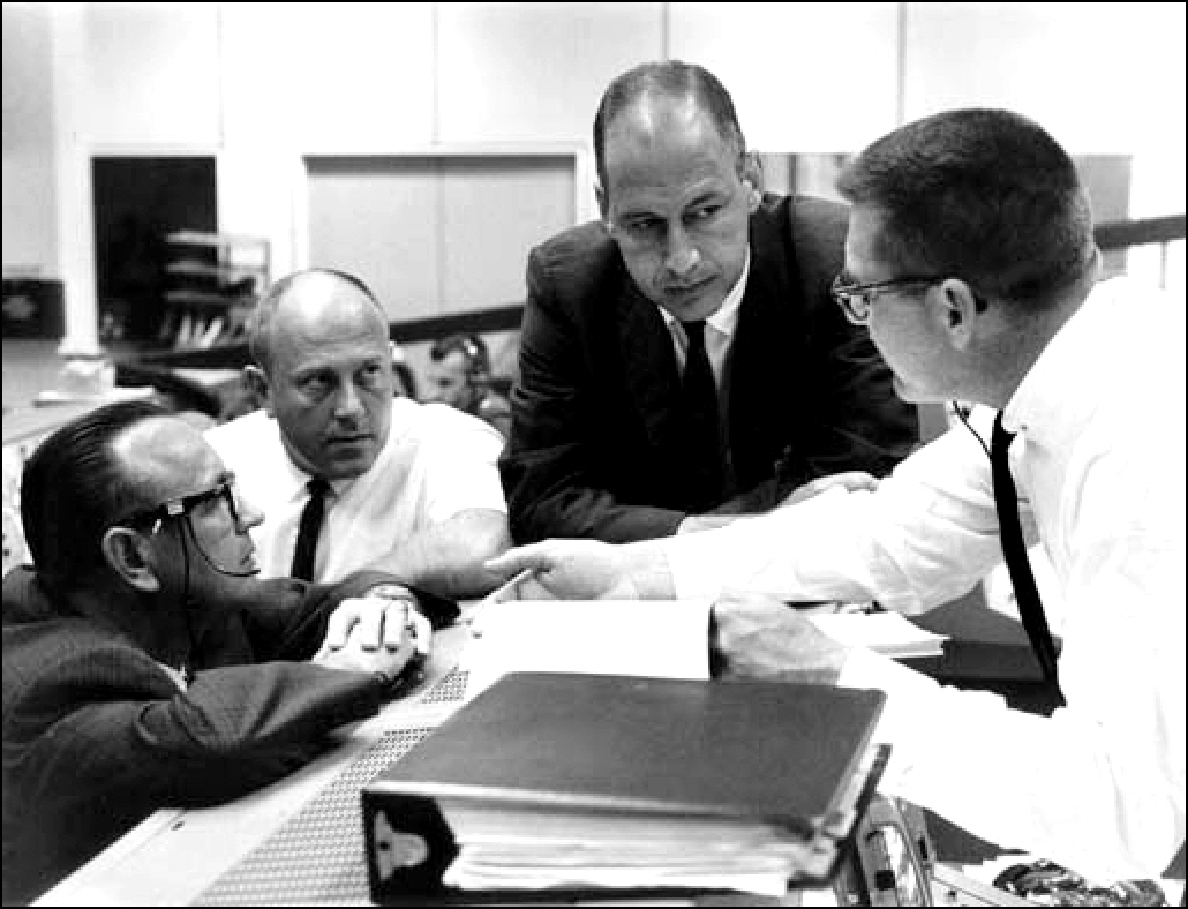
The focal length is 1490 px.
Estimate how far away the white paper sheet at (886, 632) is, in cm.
134.2
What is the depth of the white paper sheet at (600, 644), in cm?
109.3
